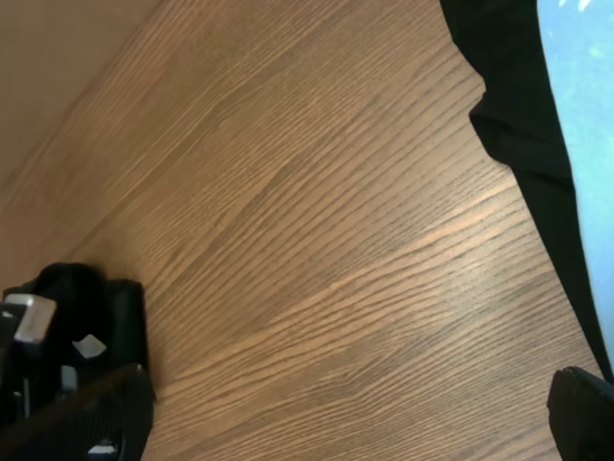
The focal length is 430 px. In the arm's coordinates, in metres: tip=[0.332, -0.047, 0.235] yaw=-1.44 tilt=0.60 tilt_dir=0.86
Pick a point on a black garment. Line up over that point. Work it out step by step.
Black garment: pixel (494, 25)
Spot straight below the gripper: (486, 281)
Offset right in the picture ≈ 0.008 m
Offset up in the picture ≈ 0.186 m
Picture right, in the arm's axes = (cos(yaw), sin(yaw)) = (cos(-1.44), sin(-1.44)) = (0.130, -0.991)
Picture up, in the arm's axes = (-sin(yaw), cos(yaw)) = (0.991, 0.130)
Move = offset right × picture right + offset up × picture up = 0.008 × (0.130, -0.991) + 0.186 × (0.991, 0.130) = (0.185, 0.016) m
Goal = tip + move = (0.332, -0.047) + (0.185, 0.016) = (0.517, -0.031) m
Length of the move = √(0.185² + 0.016²) = 0.186 m
Lined up before the move (within 0.02 m)? 0.186 ≥ 0.02, so no
